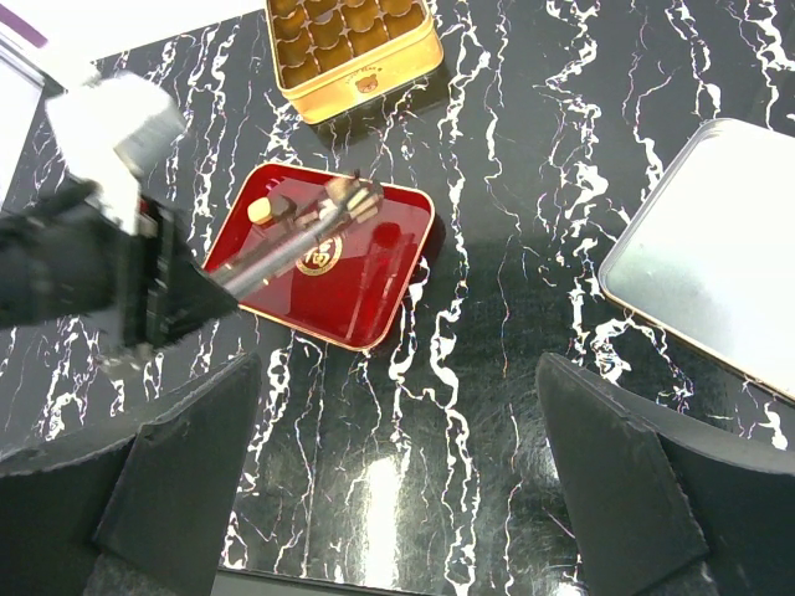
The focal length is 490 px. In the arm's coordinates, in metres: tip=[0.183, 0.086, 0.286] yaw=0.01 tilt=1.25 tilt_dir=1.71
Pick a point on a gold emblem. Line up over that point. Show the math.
Gold emblem: pixel (318, 261)
Spot straight below the gripper: (520, 440)
Offset right in the picture ≈ -0.190 m
Offset up in the picture ≈ 0.186 m
Picture right, in the arm's axes = (cos(yaw), sin(yaw)) = (cos(0.01), sin(0.01)) = (1.000, 0.010)
Picture up, in the arm's axes = (-sin(yaw), cos(yaw)) = (-0.010, 1.000)
Move = offset right × picture right + offset up × picture up = -0.190 × (1.000, 0.010) + 0.186 × (-0.010, 1.000) = (-0.192, 0.184) m
Goal = tip + move = (0.183, 0.086) + (-0.192, 0.184) = (-0.009, 0.270) m
Distance to move = √((-0.192)² + 0.184²) = 0.266 m
Lined up already (within 0.02 m)? 0.266 ≥ 0.02, so no
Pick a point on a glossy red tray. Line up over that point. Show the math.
Glossy red tray: pixel (340, 294)
Spot straight below the gripper: (520, 440)
Offset right in the picture ≈ -0.163 m
Offset up in the picture ≈ 0.145 m
Picture right, in the arm's axes = (cos(yaw), sin(yaw)) = (cos(0.01), sin(0.01)) = (1.000, 0.010)
Picture up, in the arm's axes = (-sin(yaw), cos(yaw)) = (-0.010, 1.000)
Move = offset right × picture right + offset up × picture up = -0.163 × (1.000, 0.010) + 0.145 × (-0.010, 1.000) = (-0.164, 0.143) m
Goal = tip + move = (0.183, 0.086) + (-0.164, 0.143) = (0.019, 0.229) m
Distance to move = √((-0.164)² + 0.143²) = 0.218 m
Lined up already (within 0.02 m)? 0.218 ≥ 0.02, so no
